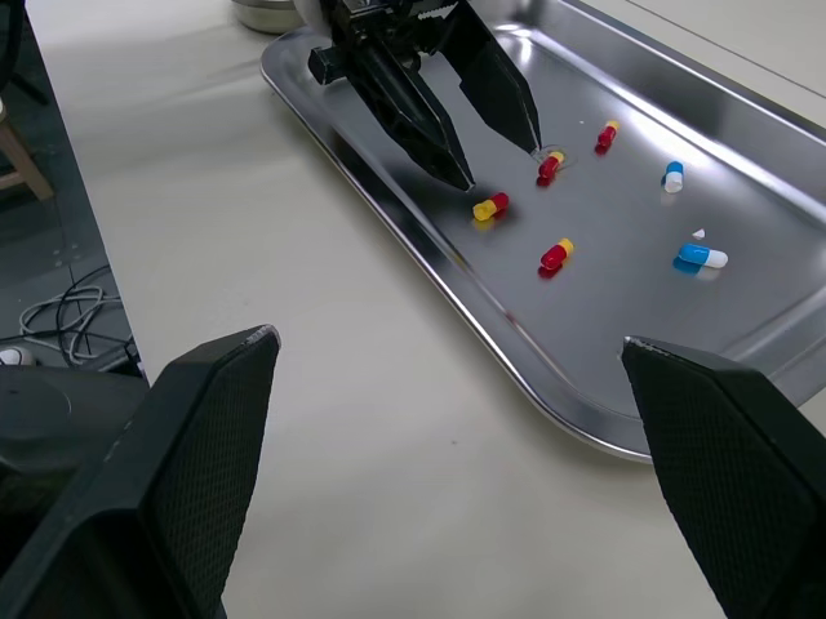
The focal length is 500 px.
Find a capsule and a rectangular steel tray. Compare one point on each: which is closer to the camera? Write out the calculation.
Capsule: pixel (695, 254), depth ≈ 21.4 cm
Rectangular steel tray: pixel (753, 155), depth ≈ 24.9 cm
Comparison: 21.4 < 24.9
Closer: capsule
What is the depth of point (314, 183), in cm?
24.7
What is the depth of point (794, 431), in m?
0.064
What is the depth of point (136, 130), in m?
0.275
